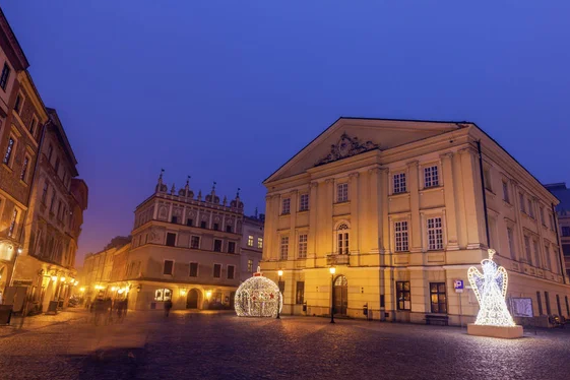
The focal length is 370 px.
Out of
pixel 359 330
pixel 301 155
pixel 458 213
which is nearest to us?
pixel 359 330

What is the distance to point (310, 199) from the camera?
119 ft

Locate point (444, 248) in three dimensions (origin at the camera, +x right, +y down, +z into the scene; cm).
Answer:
(1164, 426, 2675)

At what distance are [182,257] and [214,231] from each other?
6.29 metres

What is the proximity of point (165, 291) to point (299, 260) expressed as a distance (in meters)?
23.2

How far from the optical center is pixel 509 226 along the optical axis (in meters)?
30.8

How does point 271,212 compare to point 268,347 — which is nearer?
point 268,347

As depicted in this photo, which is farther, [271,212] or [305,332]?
[271,212]

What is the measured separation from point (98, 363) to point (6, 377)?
6.59ft

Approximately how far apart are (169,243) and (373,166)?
32520 millimetres

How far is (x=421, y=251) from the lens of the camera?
91.0 ft

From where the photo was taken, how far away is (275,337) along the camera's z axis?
15332mm

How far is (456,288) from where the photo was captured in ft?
81.8

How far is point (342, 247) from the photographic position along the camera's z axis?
1278 inches

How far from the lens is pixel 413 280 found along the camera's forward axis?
1085 inches

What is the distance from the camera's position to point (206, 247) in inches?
2154

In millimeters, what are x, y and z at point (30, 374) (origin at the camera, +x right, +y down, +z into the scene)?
(-5272, 3828, 7615)

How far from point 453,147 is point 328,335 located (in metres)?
18.4

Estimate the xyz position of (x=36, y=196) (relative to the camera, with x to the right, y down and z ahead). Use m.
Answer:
(-16.68, 0.44, 24.75)

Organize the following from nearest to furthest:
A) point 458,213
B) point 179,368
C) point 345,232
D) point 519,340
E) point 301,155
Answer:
point 179,368 < point 519,340 < point 458,213 < point 345,232 < point 301,155

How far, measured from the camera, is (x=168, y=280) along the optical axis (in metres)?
49.9

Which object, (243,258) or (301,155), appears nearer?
(301,155)

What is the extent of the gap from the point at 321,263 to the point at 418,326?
1123 cm
